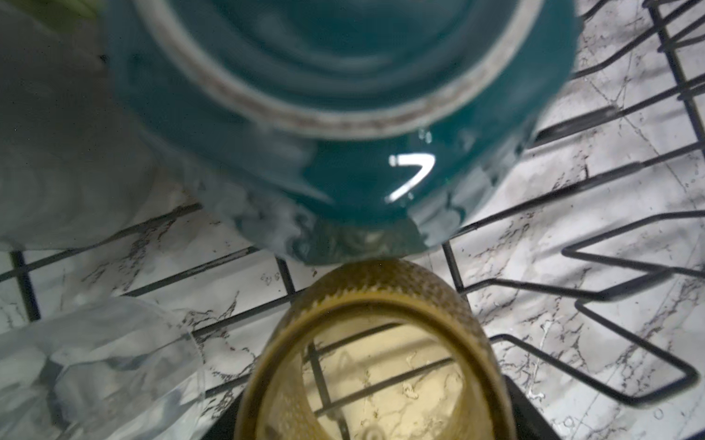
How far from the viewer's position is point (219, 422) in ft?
0.267

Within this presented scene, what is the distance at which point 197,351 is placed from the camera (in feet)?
0.515

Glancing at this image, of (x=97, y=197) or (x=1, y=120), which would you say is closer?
(x=1, y=120)

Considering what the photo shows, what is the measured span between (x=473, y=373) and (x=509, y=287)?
11.2 cm

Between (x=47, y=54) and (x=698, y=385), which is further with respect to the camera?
(x=698, y=385)

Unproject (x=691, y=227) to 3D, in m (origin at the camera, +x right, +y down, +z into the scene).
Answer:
(0.187, 0.003, 0.160)

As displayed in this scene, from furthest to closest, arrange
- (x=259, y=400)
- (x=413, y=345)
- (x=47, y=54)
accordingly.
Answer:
(x=413, y=345) > (x=47, y=54) > (x=259, y=400)

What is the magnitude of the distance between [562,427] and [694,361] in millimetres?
82

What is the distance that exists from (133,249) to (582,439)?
0.813 ft

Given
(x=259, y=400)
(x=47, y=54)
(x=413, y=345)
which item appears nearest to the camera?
(x=259, y=400)

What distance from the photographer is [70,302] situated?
0.527 ft

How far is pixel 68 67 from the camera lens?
4.18 inches

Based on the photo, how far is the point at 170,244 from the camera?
0.529ft

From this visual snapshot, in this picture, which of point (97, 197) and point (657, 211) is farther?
point (657, 211)

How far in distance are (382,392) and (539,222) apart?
0.383ft

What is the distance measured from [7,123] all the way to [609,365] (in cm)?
25.7

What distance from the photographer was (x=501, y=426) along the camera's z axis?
0.063 m

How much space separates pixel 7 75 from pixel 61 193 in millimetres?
33

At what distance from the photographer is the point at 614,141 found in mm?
160

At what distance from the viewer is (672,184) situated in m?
0.160

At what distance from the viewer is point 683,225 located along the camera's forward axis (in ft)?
0.526

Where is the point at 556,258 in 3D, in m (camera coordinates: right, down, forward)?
(0.109, 0.019, 0.161)

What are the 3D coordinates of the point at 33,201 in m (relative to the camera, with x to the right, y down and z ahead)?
(-0.094, -0.005, 0.099)
